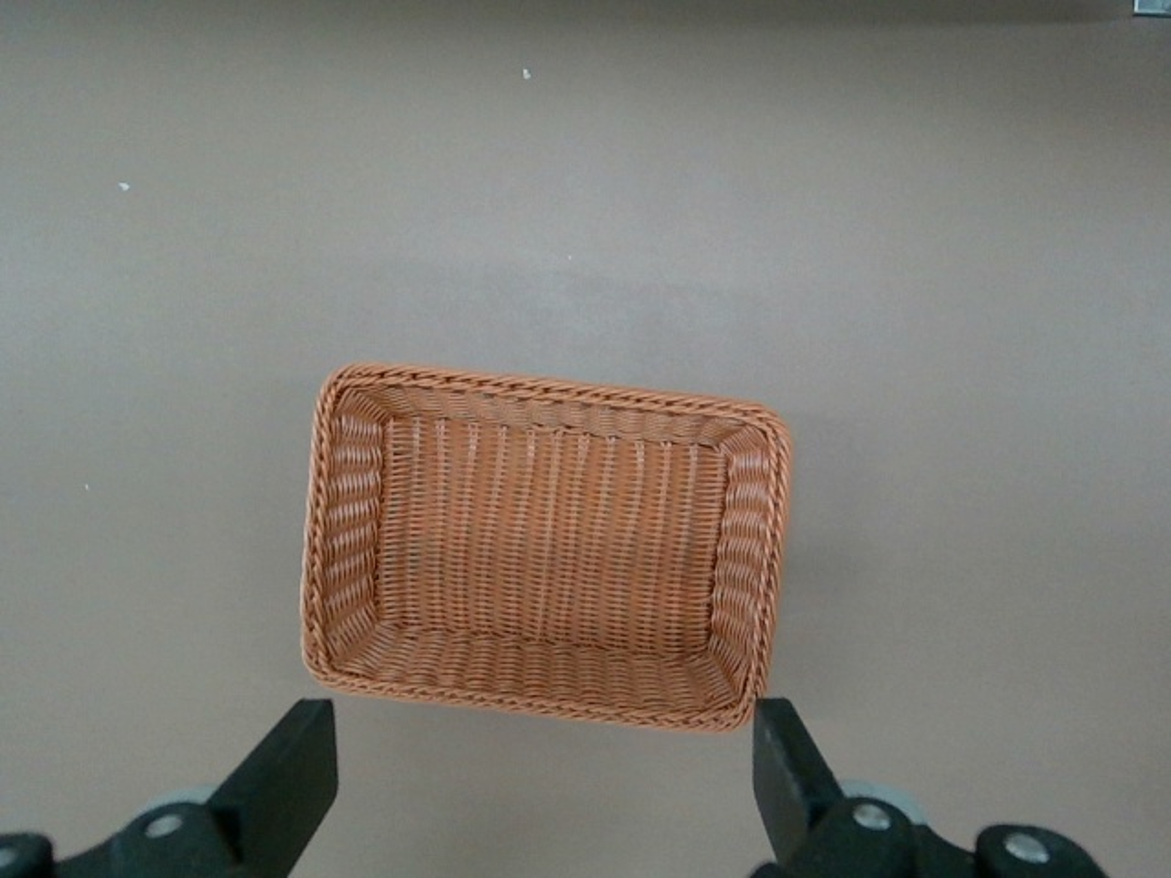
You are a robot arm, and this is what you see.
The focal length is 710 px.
The brown basket is roughly 33 centimeters across.
The range from the camera to the brown basket is 48 centimeters.
